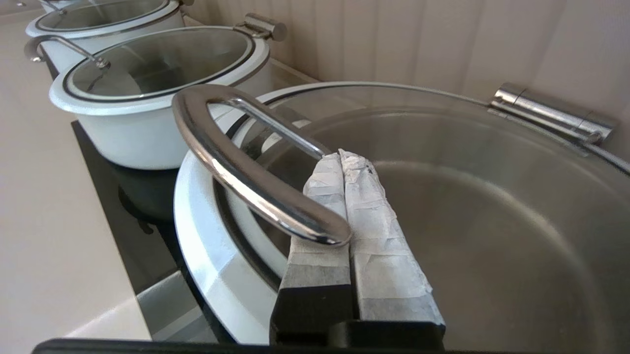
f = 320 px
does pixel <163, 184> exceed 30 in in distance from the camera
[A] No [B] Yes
[A]
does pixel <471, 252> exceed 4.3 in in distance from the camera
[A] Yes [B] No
[A]
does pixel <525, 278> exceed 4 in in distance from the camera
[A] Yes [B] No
[A]
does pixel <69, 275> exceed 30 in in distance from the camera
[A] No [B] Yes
[A]
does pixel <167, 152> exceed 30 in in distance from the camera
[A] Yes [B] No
[B]
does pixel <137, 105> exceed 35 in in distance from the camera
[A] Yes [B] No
[B]
